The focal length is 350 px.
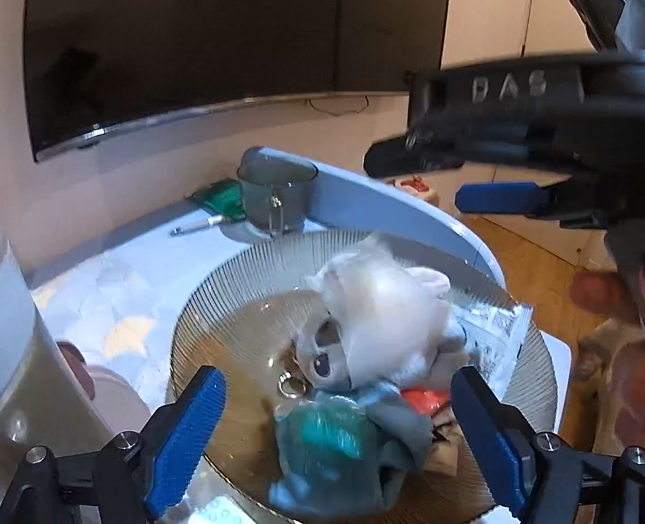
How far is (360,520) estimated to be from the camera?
0.440 feet

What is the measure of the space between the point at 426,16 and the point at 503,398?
0.83 m

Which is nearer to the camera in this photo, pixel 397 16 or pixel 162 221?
pixel 162 221

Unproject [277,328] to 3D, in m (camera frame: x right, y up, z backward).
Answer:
(-0.037, -0.054, -0.278)

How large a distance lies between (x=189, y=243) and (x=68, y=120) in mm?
220

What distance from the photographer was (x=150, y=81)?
0.30 meters

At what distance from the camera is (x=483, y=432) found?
0.260 ft

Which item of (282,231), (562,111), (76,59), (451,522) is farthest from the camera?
(282,231)

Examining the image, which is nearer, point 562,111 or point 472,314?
point 562,111

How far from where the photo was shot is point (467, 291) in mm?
294

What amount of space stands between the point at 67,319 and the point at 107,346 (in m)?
0.07

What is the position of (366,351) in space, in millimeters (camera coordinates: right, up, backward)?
(28, -57, -215)

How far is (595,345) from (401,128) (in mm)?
1131

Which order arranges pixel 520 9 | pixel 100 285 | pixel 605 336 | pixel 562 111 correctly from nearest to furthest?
pixel 562 111
pixel 100 285
pixel 605 336
pixel 520 9

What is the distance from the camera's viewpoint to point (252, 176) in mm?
494

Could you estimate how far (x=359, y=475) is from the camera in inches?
5.73

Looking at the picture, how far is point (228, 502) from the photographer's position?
5.27 inches

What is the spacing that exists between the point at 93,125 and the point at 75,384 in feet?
0.96

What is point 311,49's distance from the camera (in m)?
0.46

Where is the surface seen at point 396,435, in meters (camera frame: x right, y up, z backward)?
(0.040, -0.096, -0.171)

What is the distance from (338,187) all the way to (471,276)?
0.22m

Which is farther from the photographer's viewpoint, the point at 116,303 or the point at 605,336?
the point at 605,336

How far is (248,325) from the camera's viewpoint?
270mm
